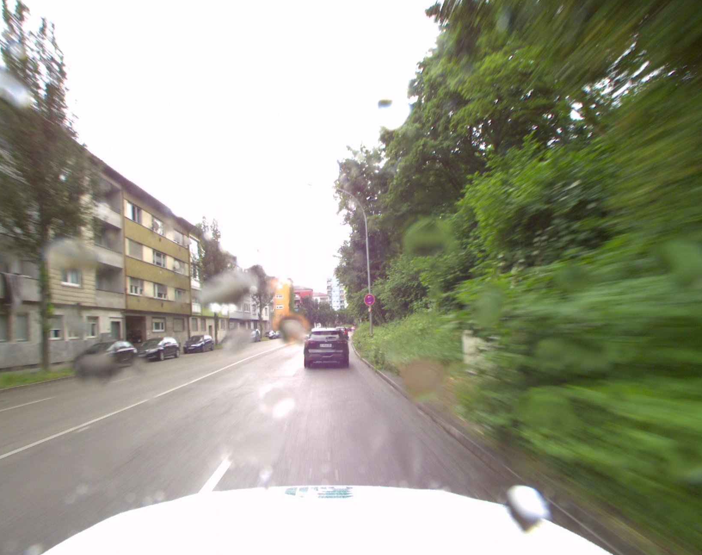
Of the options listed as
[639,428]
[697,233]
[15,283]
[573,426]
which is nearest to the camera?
[639,428]

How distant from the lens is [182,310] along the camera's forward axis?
4114cm

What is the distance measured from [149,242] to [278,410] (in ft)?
104

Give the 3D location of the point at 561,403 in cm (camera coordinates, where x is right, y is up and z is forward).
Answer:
(190, -115, 390)

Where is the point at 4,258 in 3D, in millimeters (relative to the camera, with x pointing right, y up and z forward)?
(-18078, 976, 20378)

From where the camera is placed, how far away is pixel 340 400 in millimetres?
8759

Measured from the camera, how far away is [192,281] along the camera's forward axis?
44.8 m

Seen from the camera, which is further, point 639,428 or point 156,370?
point 156,370

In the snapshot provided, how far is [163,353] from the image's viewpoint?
82.2ft

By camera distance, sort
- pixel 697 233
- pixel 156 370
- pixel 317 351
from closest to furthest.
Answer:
pixel 697 233 → pixel 317 351 → pixel 156 370

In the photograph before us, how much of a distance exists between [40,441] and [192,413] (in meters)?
2.50

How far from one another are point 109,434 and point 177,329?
1469 inches

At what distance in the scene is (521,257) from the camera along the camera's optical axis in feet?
40.4

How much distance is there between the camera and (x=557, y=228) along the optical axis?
11730 mm

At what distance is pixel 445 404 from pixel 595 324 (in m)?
4.68

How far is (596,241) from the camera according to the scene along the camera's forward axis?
11461mm

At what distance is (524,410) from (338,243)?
35.4 metres

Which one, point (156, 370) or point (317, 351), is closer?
point (317, 351)

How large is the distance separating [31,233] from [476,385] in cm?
1778

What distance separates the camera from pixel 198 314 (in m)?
46.7

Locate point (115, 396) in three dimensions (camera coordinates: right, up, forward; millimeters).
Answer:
(-5969, -2949, 9755)

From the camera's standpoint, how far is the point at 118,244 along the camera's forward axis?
29892 millimetres

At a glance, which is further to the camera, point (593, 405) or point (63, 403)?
point (63, 403)
